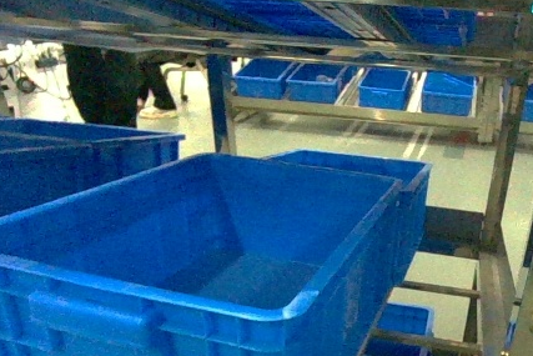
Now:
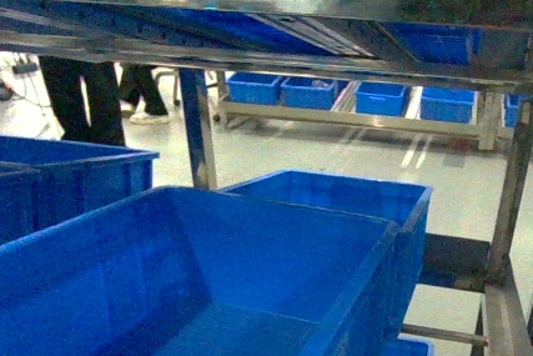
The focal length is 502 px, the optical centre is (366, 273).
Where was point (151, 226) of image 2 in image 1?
[194, 185]
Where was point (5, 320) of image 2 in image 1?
[92, 247]
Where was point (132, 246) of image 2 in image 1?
[180, 201]
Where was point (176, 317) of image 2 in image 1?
[214, 264]
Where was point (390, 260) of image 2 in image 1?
[395, 209]
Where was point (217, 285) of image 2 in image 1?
[247, 238]
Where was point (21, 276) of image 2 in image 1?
[103, 214]
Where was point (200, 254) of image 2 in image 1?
[233, 211]
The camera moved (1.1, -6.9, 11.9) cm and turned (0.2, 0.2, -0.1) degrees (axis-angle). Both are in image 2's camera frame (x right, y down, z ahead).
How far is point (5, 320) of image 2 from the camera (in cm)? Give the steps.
Match in image 1: (92, 247)
Lens distortion: small
Without the rotation = (92, 247) rotated by (-0.2, -0.2, 0.1) degrees = (90, 248)
Shift in x = 90 - 5 = 85 px
Pixels from centre = 90 - 366 = -276 px
Depth = (focal length * move right - pixels from centre * move ahead) / shift = (502 * 1.1 - (-276) * 11.9) / 85 = (552.2 - (-3284.4)) / 85 = 3836.6 / 85 = 45.1 cm
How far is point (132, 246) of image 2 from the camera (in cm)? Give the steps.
Match in image 1: (180, 201)
Lens distortion: small
Without the rotation = (180, 201) rotated by (-0.2, -0.2, 0.1) degrees = (178, 202)
Shift in x = 178 - 132 = 46 px
Pixels from centre = 178 - 366 = -188 px
Depth = (focal length * move right - pixels from centre * move ahead) / shift = (502 * 1.1 - (-188) * 11.9) / 46 = (552.2 - (-2237.2)) / 46 = 2789.4 / 46 = 60.6 cm
